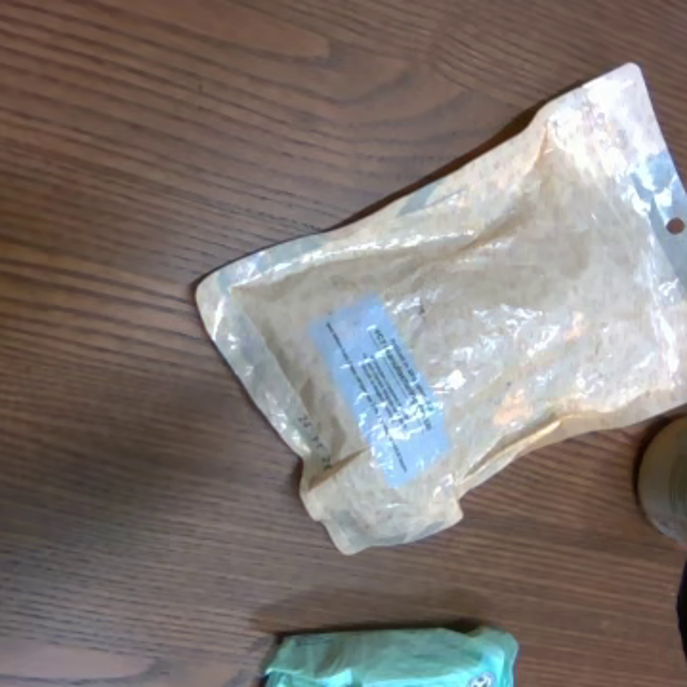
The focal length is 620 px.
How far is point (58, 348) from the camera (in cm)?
25.7
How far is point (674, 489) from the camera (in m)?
0.298
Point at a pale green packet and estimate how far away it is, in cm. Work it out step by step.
Pixel: (437, 657)
Edges: (273, 657), (514, 657)
Apparent size = 514 - 273 = 241 px
Actual size ≈ 11.2 cm
Distance = focal length * actual size / apparent size = 620 * 11.2 / 241 = 28.8 cm
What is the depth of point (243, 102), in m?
0.268
